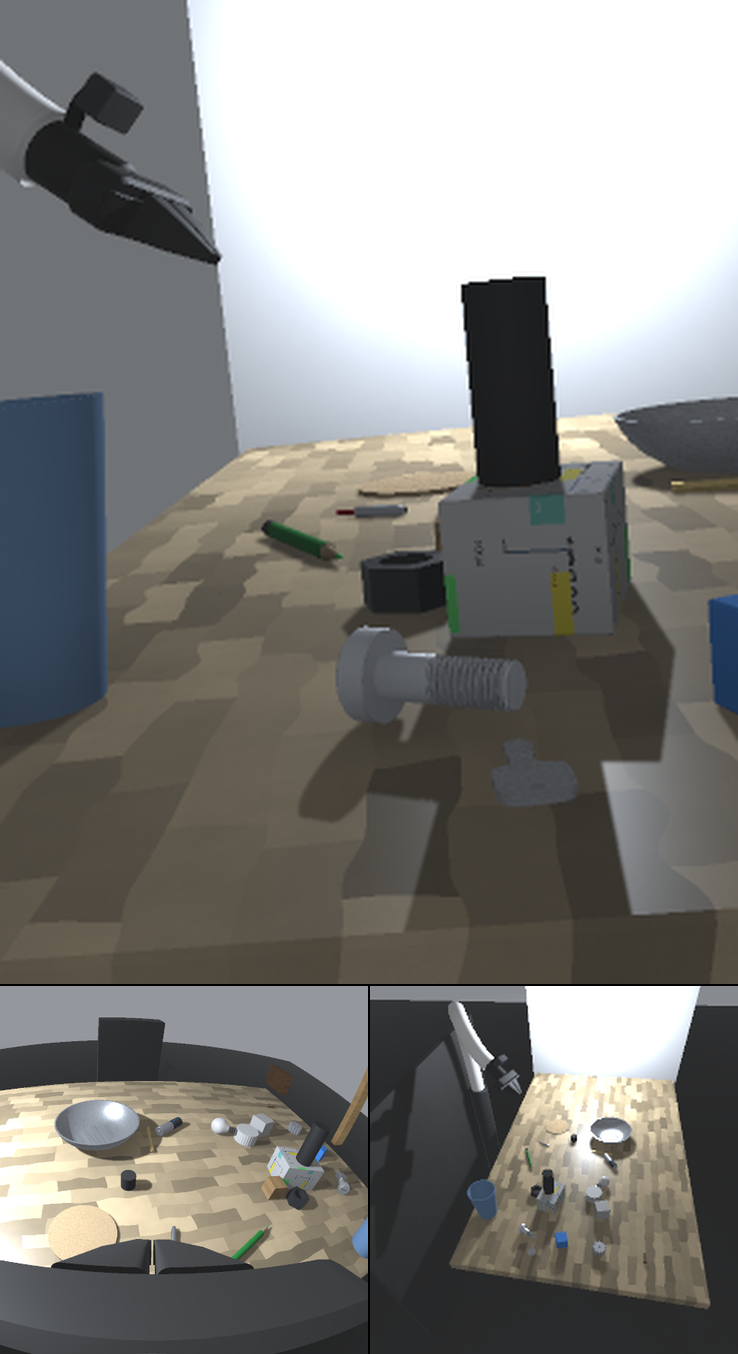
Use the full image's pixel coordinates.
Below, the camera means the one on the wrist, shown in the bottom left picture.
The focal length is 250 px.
| Euclidean distance the point at 159,1210 to the cap seen at 128,1180 | 67mm |
| Euclidean distance the point at 325,1227 to the coaster seen at 80,1231 | 425mm |
| Euclidean distance the plug seen at 173,1234 to the pen seen at 249,1243 | 113mm |
| Euclidean distance the block seen at 274,1188 to the bowl seen at 96,1124 | 380mm |
| Euclidean distance the point at 254,1138 to the nut seen at 295,1201 | 180mm |
| Euclidean distance the point at 174,1167 to the point at 290,1174 | 222mm |
| sensor-to-coaster seen at 80,1231 distance | 308mm |
| camera range gap the bowl seen at 96,1124 over the plug seen at 173,1234 | 165mm |
